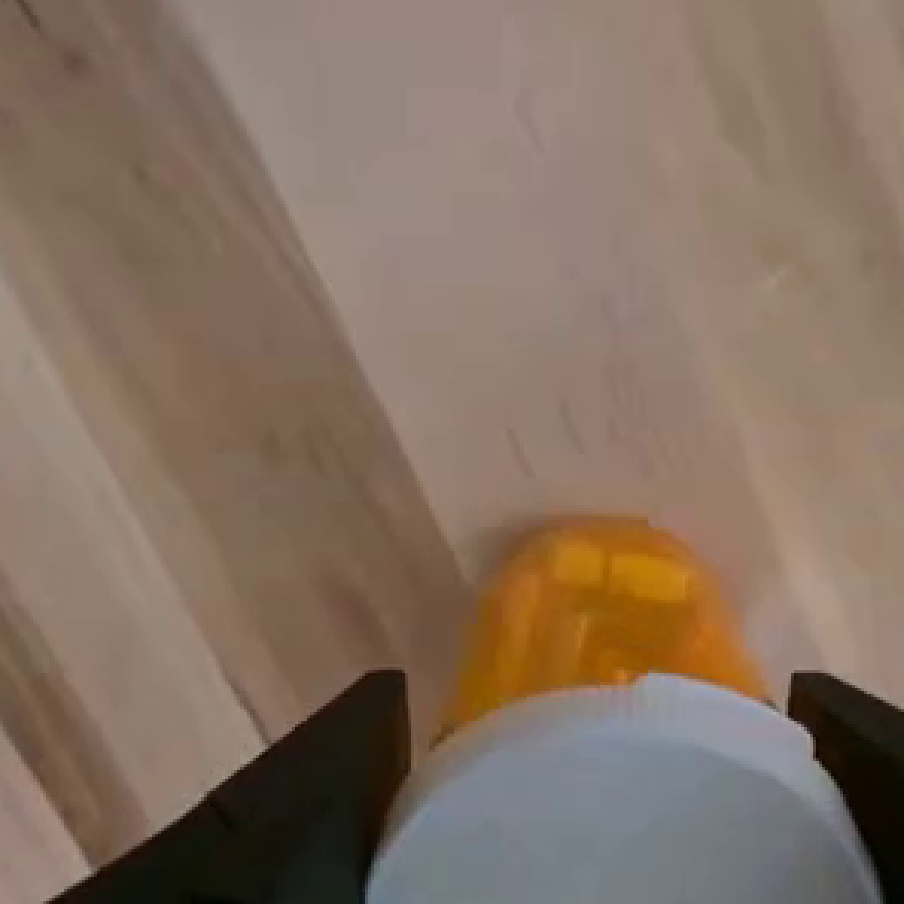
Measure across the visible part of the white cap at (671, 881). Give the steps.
Real span: about 3.9 cm
Endpoints: (372, 881), (875, 881)
Span in pixels = 875 - 372 = 503 px
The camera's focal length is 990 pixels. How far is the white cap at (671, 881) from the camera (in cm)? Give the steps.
Depth = focal length * real span / span in pixels = 990 * 3.9 / 503 = 7.7 cm
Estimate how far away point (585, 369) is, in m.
0.134
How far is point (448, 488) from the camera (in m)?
0.142
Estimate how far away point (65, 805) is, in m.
0.171
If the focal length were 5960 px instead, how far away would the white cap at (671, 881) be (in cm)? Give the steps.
Depth = focal length * real span / span in pixels = 5960 * 3.9 / 503 = 46.2 cm
